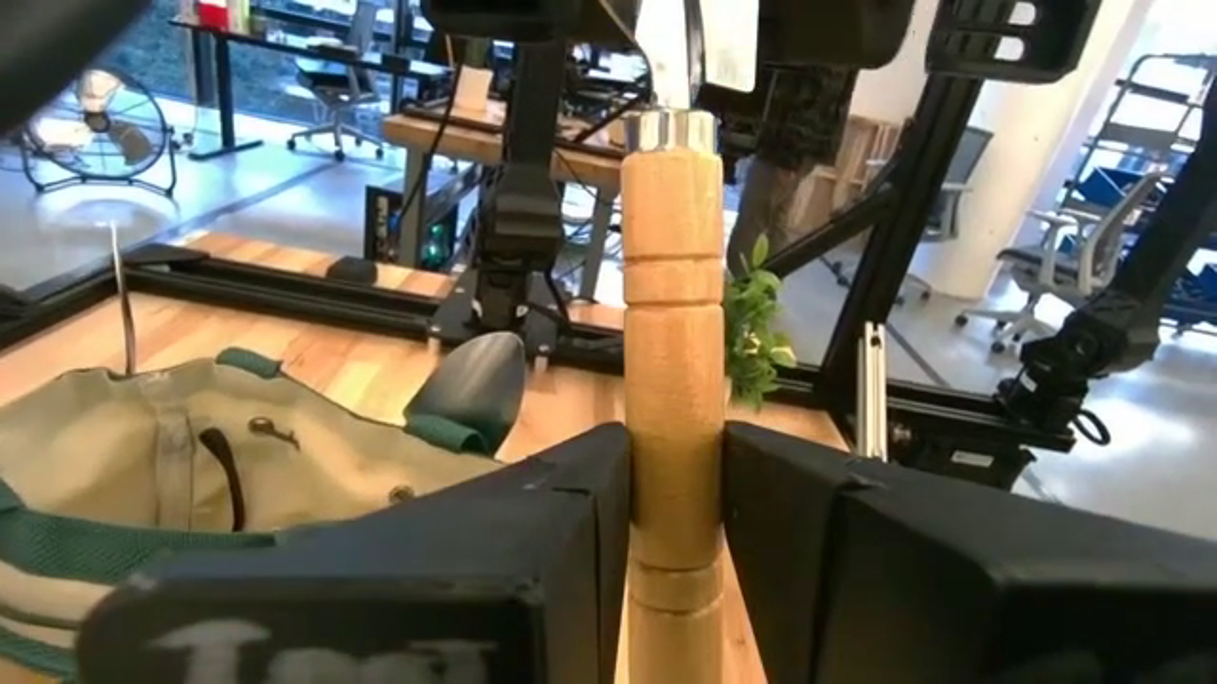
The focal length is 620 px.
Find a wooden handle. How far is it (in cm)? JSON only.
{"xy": [670, 177], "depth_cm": 9.8}
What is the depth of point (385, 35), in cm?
437.1
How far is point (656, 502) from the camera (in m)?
0.101
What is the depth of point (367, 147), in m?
4.597
